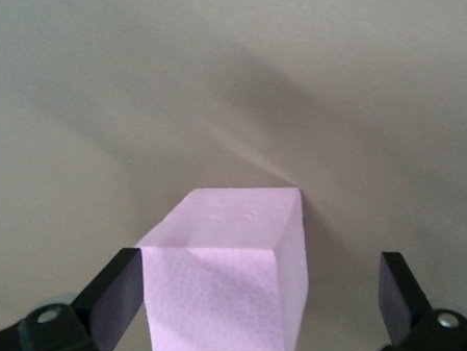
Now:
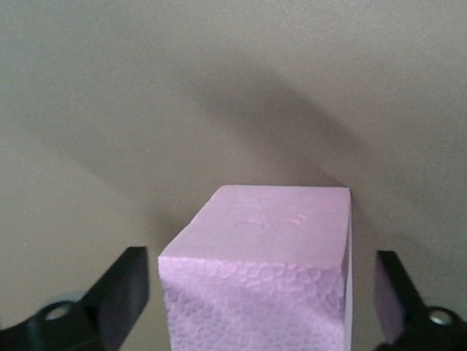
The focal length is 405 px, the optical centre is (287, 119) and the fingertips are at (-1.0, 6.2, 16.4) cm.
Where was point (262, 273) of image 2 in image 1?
[215, 257]
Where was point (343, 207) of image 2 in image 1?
[289, 204]
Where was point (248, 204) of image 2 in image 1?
[212, 204]
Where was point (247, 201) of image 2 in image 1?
[212, 201]
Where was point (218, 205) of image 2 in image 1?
[188, 205]
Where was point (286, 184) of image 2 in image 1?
[247, 186]
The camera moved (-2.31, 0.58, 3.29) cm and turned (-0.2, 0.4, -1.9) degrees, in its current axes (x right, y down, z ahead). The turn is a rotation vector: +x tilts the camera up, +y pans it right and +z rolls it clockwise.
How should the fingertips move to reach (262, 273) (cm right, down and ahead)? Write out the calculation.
In image 1: (215, 257)
Lens distortion: small
Without the rotation = (215, 257) rotated by (0.2, -0.4, 1.9) degrees = (208, 253)
Disparity in x = 208 - 262 = -54 px
Pixels from centre = 208 - 287 = -79 px
Depth = (focal length * move right - pixels from centre * move ahead) / disparity = (405 * (-2.31) - (-79) * 3.29) / (-54) = (-935.55 - (-259.91)) / (-54) = -675.64 / (-54) = 12.5 cm
Right of the camera = (x - centre x) * depth / focal length = (262 - 287) * 12.5 / 405 = -0.8 cm
Down from the camera = (y - centre y) * depth / focal length = (273 - 119) * 12.5 / 405 = 4.8 cm
Offset = (right, down, depth) - fingertips = (-0.8, 4.8, 12.5) - (-1.0, 6.2, 16.4) = (0.2, -1.4, -3.9) cm
Between the fingers? maybe
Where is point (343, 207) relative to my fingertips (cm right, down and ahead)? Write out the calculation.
In image 1: (289, 204)
Lens distortion: small
Without the rotation = (289, 204) rotated by (0.2, -0.4, 1.9) degrees = (283, 202)
Disparity in x = 283 - 343 = -60 px
Pixels from centre = 283 - 287 = -4 px
Depth = (focal length * move right - pixels from centre * move ahead) / disparity = (405 * (-2.31) - (-4) * 3.29) / (-60) = (-935.55 - (-13.16)) / (-60) = -922.39 / (-60) = 15.4 cm
Right of the camera = (x - centre x) * depth / focal length = (343 - 287) * 15.4 / 405 = 2.1 cm
Down from the camera = (y - centre y) * depth / focal length = (207 - 119) * 15.4 / 405 = 3.3 cm
Offset = (right, down, depth) - fingertips = (2.1, 3.3, 15.4) - (-1.0, 6.2, 16.4) = (3.1, -2.9, -1.0) cm
Between the fingers? no
